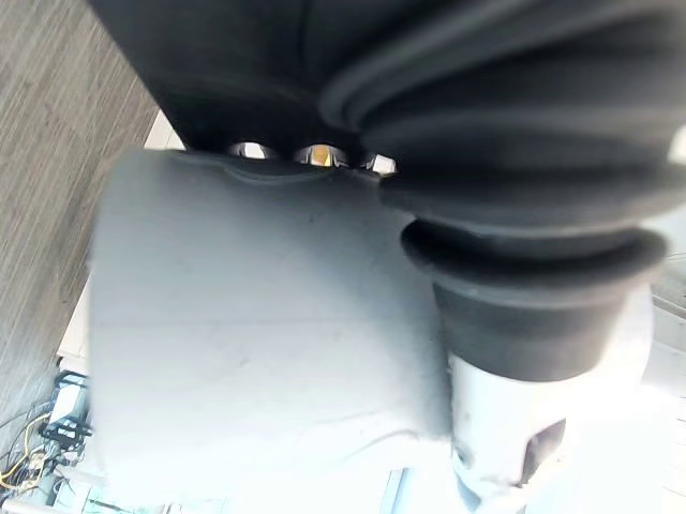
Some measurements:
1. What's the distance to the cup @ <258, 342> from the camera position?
About 0.066 meters from the camera.
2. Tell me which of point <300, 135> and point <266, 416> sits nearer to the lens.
That would be point <266, 416>.
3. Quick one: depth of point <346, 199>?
Its depth is about 0.082 meters.
